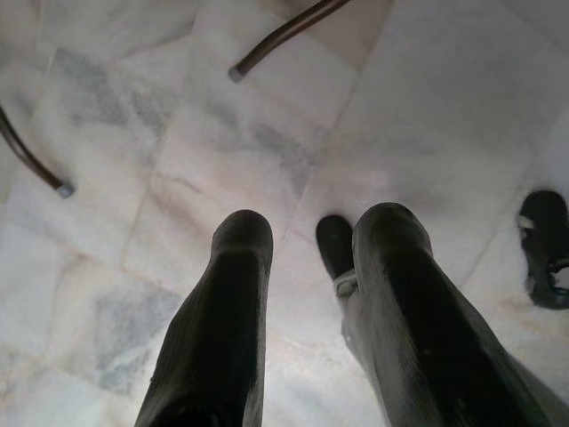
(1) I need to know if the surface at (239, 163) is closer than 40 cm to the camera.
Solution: No.
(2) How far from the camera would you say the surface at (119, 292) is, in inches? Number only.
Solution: 26.8
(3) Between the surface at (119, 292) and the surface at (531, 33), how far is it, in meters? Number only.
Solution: 0.832
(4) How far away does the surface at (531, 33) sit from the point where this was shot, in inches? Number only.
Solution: 22.4
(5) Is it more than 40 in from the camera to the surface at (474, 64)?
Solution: No.
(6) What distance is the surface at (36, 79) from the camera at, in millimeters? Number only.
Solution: 670
